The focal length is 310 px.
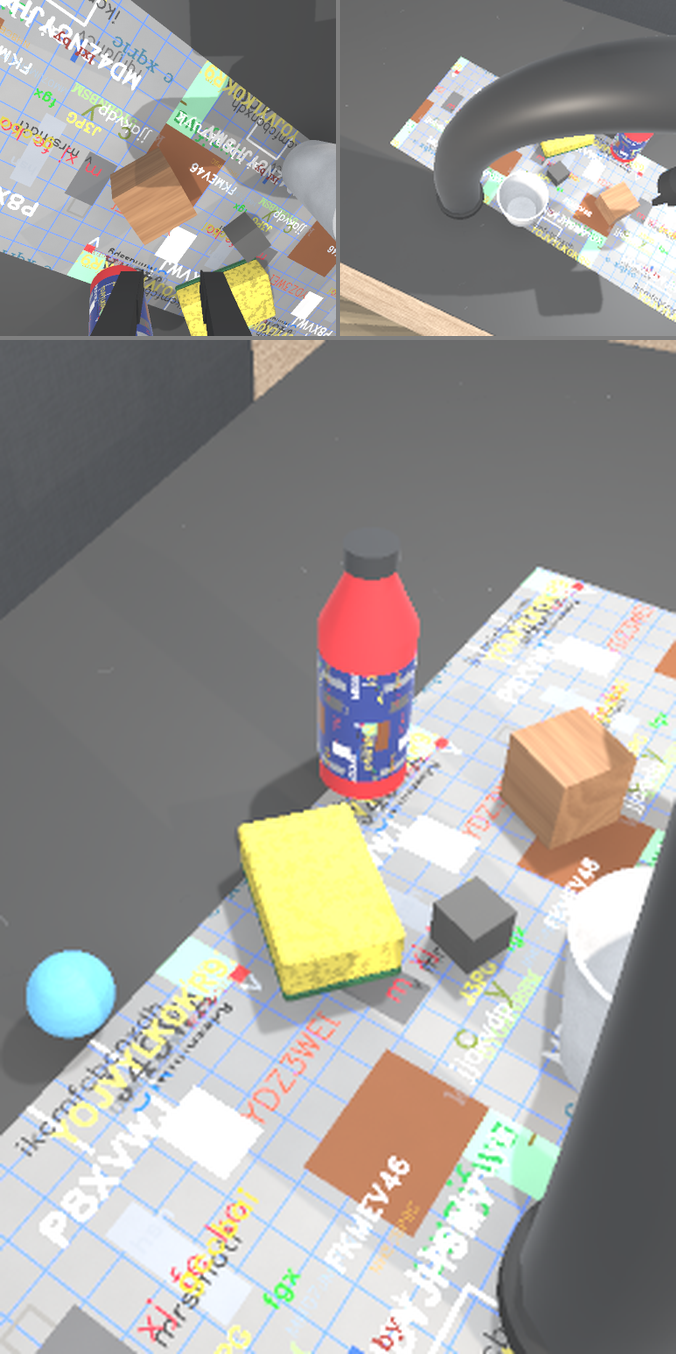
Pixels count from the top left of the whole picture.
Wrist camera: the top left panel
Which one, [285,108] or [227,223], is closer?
[285,108]

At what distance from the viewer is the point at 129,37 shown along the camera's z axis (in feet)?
0.833

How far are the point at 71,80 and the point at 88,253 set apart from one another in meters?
0.170

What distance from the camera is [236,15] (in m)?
0.264

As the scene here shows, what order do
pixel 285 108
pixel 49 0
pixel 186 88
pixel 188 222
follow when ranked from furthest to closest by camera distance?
1. pixel 188 222
2. pixel 285 108
3. pixel 186 88
4. pixel 49 0

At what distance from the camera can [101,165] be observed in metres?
0.287

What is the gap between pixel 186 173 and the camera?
0.307m

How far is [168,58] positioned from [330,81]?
6.52 inches

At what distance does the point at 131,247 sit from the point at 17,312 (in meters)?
0.135

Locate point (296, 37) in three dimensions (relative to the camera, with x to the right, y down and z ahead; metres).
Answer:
(0.118, -0.119, 0.282)

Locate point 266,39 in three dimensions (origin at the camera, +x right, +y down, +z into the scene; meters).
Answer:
(0.088, -0.115, 0.277)

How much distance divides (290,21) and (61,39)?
0.652ft

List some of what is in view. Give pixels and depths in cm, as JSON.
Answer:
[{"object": "cube", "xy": [151, 196], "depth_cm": 25.0}, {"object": "sponge", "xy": [244, 290], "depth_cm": 33.1}]

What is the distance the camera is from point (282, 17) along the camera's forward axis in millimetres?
273

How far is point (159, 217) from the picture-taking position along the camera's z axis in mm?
258

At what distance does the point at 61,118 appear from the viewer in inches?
10.44

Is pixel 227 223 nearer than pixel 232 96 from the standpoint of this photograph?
No

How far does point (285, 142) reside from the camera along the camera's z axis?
0.318 m
